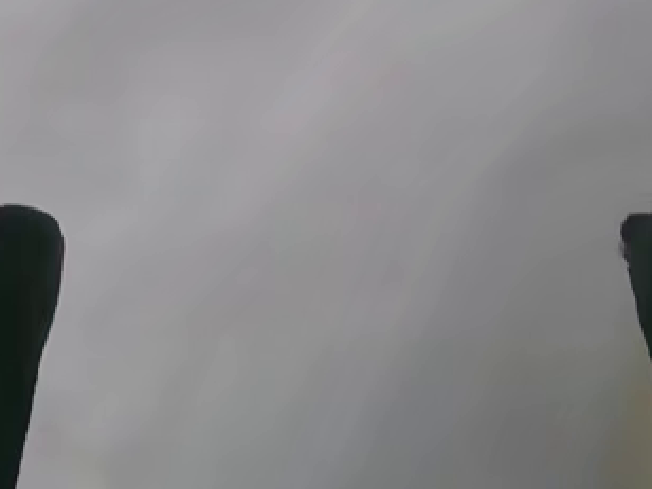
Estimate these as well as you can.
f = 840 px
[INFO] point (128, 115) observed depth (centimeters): 22.3
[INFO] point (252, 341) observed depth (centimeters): 18.9
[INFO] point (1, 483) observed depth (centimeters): 7.8
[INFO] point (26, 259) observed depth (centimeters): 9.0
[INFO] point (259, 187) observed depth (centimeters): 20.6
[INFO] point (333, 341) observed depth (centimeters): 18.4
